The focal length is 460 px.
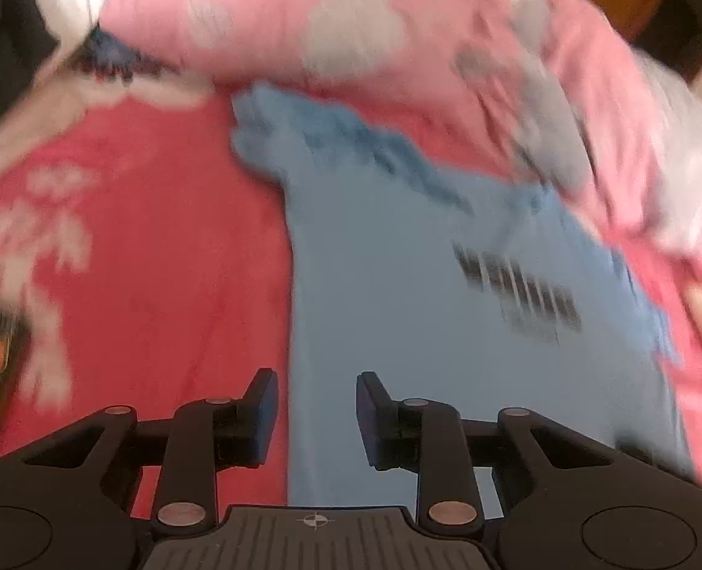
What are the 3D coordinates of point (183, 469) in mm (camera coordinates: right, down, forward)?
(-28, 32, 70)

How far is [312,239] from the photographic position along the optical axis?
12.71 inches

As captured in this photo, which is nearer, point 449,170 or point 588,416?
point 588,416

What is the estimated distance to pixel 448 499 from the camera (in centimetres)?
6.5

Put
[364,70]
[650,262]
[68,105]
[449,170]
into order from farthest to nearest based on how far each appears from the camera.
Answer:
[650,262]
[449,170]
[364,70]
[68,105]

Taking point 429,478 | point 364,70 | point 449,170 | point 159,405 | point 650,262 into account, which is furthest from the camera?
point 650,262

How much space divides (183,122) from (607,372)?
46.7 cm

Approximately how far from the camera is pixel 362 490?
22.5cm

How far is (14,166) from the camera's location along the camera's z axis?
23.8cm

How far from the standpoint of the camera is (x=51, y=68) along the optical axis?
0.264 meters

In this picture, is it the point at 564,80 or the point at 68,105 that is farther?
the point at 564,80

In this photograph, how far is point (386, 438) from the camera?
0.320ft

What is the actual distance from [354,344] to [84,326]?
0.159 meters

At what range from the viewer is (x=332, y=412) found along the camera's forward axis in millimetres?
246

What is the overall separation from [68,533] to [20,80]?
232 millimetres

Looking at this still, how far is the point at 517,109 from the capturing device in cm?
52.2

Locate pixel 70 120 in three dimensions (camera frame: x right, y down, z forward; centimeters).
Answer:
(-21.3, -12.6, 28.6)

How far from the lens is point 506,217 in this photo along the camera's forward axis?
0.507m

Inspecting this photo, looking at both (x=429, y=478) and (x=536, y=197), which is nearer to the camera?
(x=429, y=478)

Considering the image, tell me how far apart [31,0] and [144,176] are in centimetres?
15.4

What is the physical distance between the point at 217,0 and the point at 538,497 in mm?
397

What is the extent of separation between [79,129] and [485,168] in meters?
0.461

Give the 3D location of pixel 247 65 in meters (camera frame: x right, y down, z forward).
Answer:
(-0.089, -0.195, 0.367)
